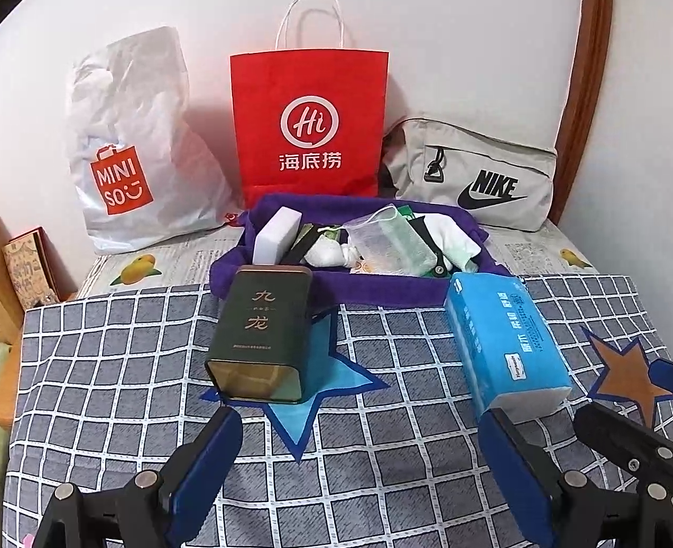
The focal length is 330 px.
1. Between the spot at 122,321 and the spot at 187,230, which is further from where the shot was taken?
spot at 187,230
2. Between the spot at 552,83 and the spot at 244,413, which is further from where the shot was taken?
spot at 552,83
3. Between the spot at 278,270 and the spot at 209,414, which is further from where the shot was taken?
spot at 278,270
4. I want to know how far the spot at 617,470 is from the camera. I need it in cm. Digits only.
18.2
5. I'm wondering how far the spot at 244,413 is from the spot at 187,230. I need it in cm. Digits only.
31.5
